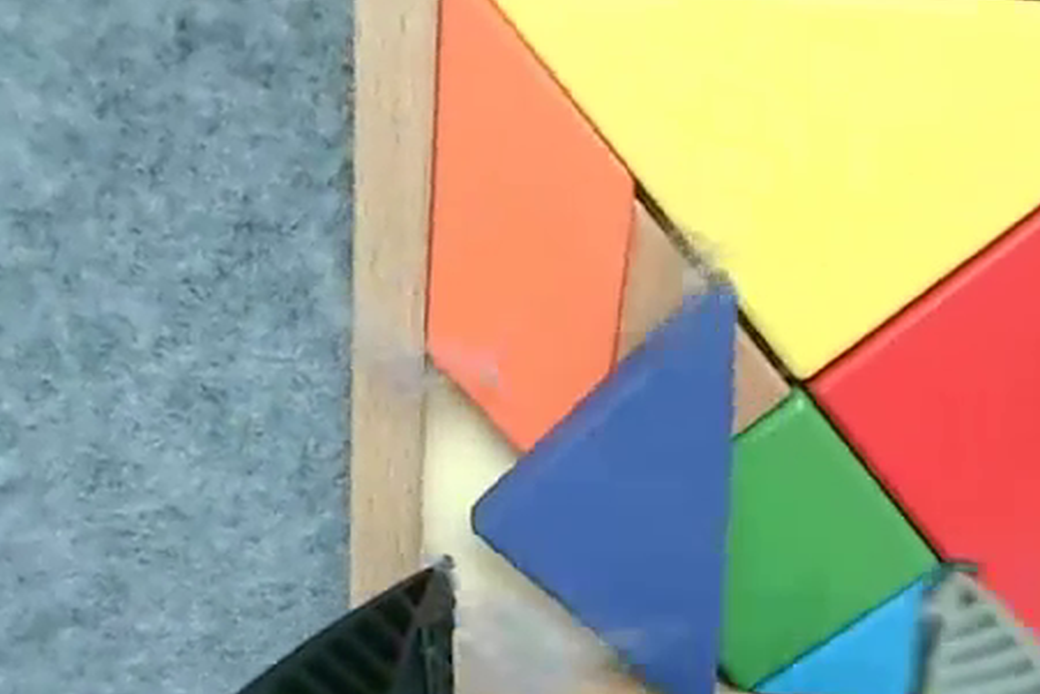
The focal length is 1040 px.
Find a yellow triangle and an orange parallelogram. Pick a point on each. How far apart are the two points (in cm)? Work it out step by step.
Yellow triangle: pixel (847, 118), depth ≈ 12.9 cm
Orange parallelogram: pixel (522, 238), depth ≈ 13.4 cm
Gap across the image ≈ 4.2 cm
Depth gap = 13.4 − 12.9 = 0.5 cm
Total distance = √(gap across the image² + depth gap²) = √(4.2² + 0.5²) = 4.2 cm
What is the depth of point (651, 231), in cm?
13.4
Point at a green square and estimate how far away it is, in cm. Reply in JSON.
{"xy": [812, 536], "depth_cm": 14.9}
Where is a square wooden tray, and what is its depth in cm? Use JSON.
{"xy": [390, 238], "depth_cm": 13.4}
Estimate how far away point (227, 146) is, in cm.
13.8
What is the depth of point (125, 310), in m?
0.145
